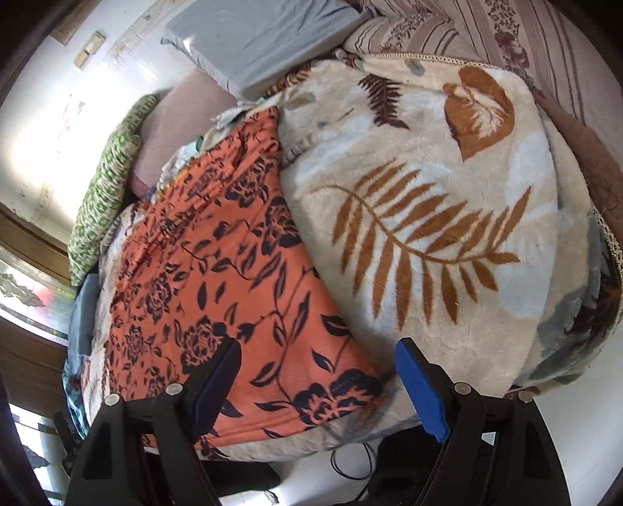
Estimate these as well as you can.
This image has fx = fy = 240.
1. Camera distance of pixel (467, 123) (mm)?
175mm
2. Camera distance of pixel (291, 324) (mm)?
174mm
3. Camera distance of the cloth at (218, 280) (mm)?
242mm
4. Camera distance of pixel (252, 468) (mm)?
481mm
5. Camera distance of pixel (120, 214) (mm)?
615mm
